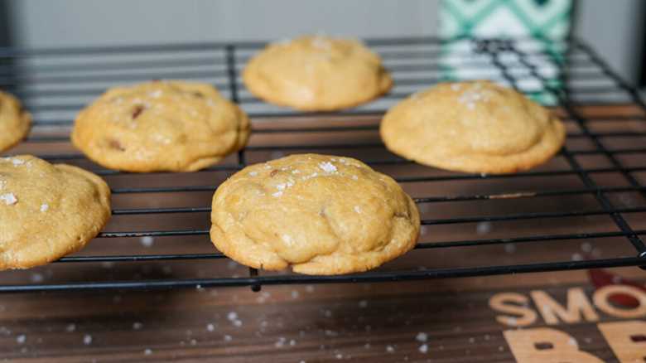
Question: Range to the cookie at pixel (x=313, y=215)? Measure in centimeters.
Answer: 40.9 centimetres

Question: What's the physical length of the cookie at pixel (x=313, y=215)? Measure in centimeters.
Answer: 8.4 centimetres

